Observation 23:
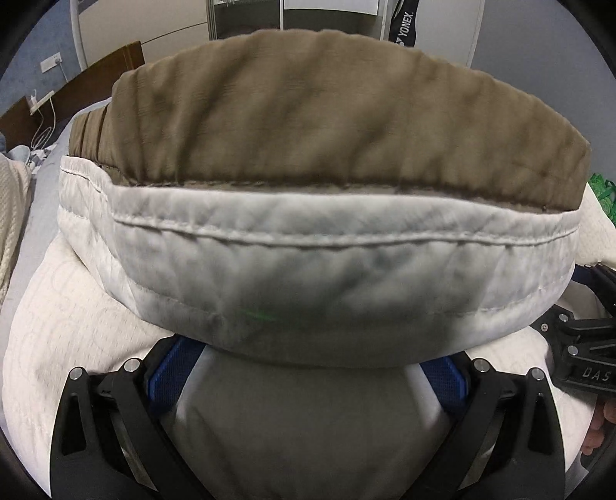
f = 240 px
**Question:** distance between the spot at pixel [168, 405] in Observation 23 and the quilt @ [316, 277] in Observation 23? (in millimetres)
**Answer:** 76

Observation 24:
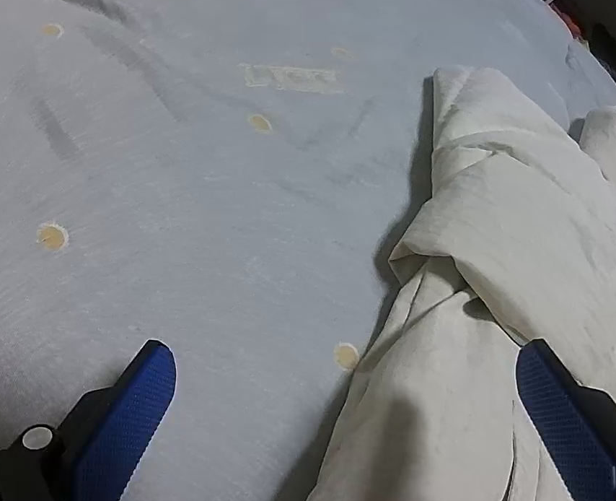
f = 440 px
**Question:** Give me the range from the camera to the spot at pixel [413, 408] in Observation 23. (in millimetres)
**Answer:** 74

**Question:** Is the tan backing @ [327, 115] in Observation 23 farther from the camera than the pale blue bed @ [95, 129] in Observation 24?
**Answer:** no

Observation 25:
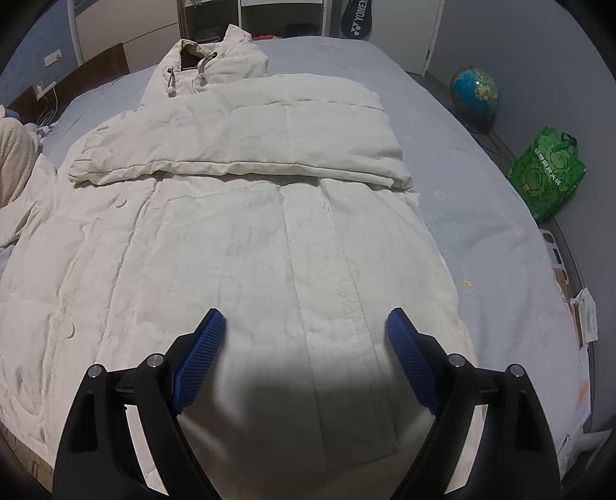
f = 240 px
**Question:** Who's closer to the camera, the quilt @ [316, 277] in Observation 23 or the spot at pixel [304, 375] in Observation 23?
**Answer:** quilt @ [316, 277] in Observation 23

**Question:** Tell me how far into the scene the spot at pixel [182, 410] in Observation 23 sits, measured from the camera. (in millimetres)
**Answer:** 73

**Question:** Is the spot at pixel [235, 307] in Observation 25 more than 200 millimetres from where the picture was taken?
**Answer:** no

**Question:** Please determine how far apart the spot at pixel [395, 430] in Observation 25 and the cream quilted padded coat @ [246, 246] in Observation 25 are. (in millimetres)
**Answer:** 146

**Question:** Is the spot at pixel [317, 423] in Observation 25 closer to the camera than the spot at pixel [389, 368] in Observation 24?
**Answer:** yes

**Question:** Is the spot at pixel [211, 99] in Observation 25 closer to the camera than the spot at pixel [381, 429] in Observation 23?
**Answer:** no

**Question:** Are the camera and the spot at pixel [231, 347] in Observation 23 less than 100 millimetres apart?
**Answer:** yes

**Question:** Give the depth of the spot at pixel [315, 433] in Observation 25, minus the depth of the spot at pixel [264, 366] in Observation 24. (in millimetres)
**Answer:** -79

